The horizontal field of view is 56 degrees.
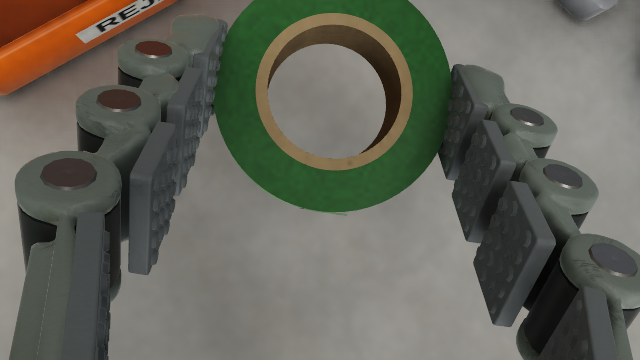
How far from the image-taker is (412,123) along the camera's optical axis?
157 millimetres

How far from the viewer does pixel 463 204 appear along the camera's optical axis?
0.136 metres

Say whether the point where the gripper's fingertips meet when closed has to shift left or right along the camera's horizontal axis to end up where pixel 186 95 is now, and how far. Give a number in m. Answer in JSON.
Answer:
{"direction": "left", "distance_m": 0.030}

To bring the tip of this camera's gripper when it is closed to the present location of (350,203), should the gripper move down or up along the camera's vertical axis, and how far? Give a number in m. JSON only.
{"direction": "down", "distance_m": 0.023}

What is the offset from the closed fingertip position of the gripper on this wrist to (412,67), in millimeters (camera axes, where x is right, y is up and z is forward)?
(20, 12, 9)

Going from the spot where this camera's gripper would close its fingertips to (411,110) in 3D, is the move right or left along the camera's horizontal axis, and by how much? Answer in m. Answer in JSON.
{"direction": "right", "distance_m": 0.020}

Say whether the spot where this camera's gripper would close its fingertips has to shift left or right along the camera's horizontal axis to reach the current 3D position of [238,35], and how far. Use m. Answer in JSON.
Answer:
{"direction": "left", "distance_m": 0.024}

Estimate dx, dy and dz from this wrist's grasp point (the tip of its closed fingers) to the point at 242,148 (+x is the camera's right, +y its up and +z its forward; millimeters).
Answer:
(-23, -9, 3)

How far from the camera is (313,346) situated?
0.271 metres

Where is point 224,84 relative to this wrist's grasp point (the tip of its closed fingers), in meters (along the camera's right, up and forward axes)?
(-0.028, 0.007, 0.004)

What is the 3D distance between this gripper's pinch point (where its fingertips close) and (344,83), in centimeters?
13.0

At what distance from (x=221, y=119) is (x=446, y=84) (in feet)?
0.194

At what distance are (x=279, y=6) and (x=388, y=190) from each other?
0.055 meters

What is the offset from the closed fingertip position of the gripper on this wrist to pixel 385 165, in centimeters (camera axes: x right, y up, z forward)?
(1.3, -1.3, 0.7)

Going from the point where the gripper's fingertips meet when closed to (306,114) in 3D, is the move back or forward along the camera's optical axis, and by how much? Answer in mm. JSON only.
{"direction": "forward", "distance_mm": 125}

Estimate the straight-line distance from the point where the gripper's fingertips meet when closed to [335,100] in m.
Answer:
0.128

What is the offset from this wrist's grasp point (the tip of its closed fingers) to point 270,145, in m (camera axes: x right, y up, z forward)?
(-0.016, -0.008, 0.004)

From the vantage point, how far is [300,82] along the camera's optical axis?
10.76 inches

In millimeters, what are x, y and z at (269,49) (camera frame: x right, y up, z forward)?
(-13, 33, 154)

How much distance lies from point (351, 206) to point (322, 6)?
52 mm
